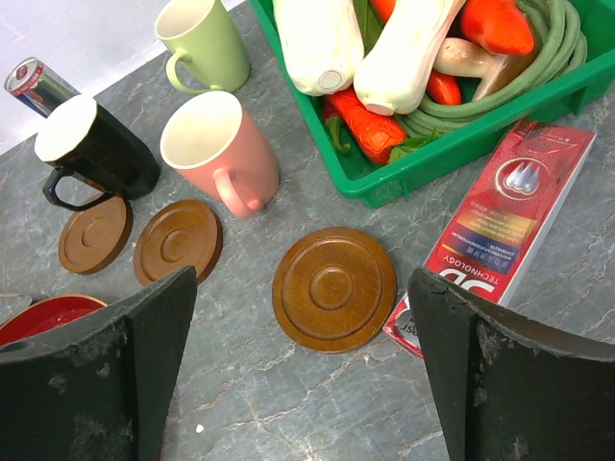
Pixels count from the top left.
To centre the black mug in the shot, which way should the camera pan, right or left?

left

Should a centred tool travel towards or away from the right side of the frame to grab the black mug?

away from

